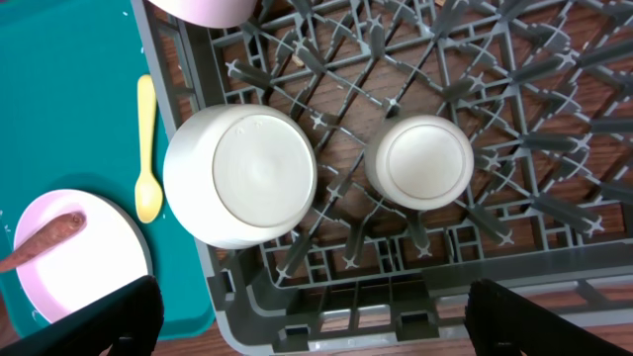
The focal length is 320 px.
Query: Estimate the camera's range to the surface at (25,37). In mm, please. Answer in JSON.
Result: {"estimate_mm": 369}
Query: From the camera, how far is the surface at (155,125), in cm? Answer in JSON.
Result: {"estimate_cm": 34.6}
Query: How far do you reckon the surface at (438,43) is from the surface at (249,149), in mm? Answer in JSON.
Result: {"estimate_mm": 186}
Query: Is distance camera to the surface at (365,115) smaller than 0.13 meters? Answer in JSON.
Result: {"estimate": false}
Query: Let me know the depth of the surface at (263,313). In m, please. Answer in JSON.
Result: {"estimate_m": 0.289}
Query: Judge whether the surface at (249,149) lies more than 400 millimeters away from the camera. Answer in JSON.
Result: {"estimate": false}
